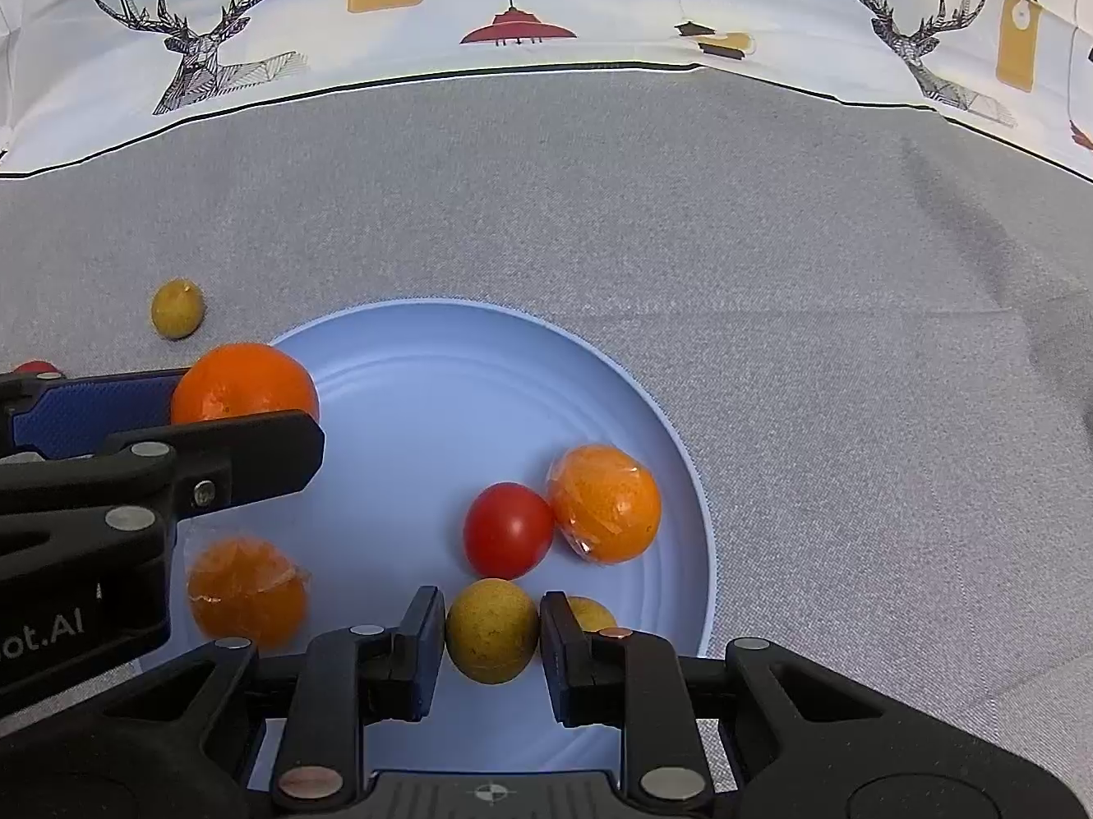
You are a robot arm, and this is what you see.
width of the orange near (606,504): 3.4 centimetres
deeper of the orange near (606,504) and the blue plate near (441,397): the blue plate
